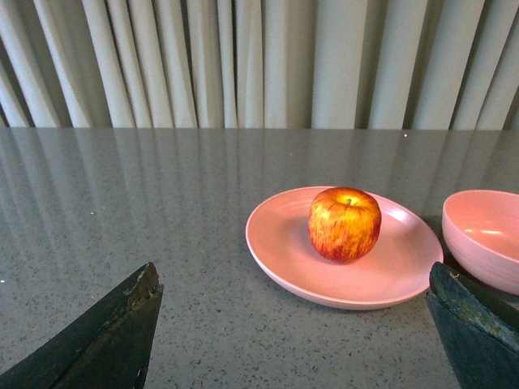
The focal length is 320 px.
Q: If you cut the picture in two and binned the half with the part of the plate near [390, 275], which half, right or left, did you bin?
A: right
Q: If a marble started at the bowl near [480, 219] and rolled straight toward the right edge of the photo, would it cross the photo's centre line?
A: no
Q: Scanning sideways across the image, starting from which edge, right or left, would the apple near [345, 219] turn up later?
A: left
